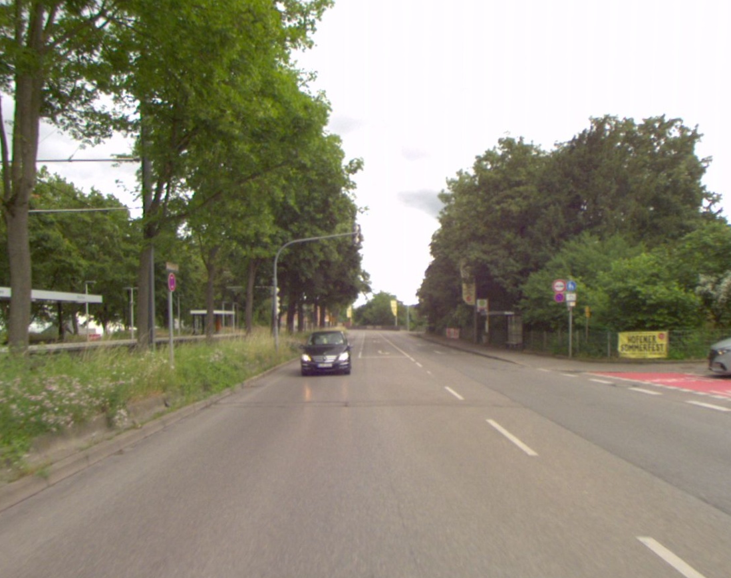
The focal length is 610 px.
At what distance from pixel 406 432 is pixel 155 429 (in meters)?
4.23

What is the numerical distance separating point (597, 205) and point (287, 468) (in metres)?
31.9

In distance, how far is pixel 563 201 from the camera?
35177mm

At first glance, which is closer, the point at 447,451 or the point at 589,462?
the point at 589,462

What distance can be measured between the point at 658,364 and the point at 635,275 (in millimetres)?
3848

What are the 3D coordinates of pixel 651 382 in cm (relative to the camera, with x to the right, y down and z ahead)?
(876, 292, 1853)

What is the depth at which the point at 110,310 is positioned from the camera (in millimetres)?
58952

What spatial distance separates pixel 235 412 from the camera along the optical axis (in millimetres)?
12880

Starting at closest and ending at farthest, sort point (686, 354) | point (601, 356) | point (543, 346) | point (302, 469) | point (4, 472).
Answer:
point (4, 472) < point (302, 469) < point (686, 354) < point (601, 356) < point (543, 346)

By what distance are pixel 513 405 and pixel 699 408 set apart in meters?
3.87

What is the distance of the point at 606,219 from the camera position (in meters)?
33.5

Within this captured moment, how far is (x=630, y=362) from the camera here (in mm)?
23680

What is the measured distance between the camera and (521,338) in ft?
130

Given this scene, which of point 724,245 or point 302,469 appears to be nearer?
point 302,469

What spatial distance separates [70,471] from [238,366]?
468 inches

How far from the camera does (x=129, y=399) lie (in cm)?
1018

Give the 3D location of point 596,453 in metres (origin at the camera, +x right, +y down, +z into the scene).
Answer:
(3.21, 2.30, 8.30)

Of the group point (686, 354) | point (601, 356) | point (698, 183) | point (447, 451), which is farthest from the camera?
point (698, 183)

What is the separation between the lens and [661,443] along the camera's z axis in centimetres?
907

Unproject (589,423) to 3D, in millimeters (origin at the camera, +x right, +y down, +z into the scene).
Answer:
(4106, 2489, 10996)

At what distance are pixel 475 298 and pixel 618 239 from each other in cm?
1991

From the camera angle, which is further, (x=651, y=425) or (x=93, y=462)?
(x=651, y=425)

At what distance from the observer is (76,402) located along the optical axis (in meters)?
7.77
